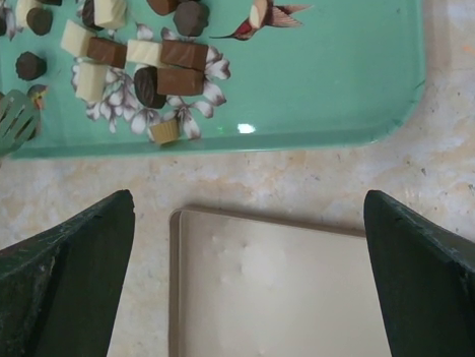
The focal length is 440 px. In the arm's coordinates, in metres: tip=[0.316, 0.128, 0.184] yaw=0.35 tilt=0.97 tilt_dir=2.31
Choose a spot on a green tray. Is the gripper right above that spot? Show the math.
Green tray: pixel (316, 85)
Where the gripper would land: (373, 169)
Gap right in the image ~ -0.039 m
Gap up in the image ~ 0.058 m
Image right, in the arm's axes = (cos(yaw), sin(yaw)) = (cos(0.35), sin(0.35)) = (0.939, 0.343)
Image up, in the arm's axes = (-sin(yaw), cos(yaw)) = (-0.343, 0.939)
Move = gap right * image right + gap up * image up = -0.039 * (0.939, 0.343) + 0.058 * (-0.343, 0.939) = (-0.057, 0.041) m
Goal = tip + move = (0.316, 0.128) + (-0.057, 0.041) = (0.259, 0.169) m
Length of the move = sqrt((-0.057)**2 + 0.041**2) = 0.070 m
Lined up (within 0.02 m)? 0.070 >= 0.02, so no
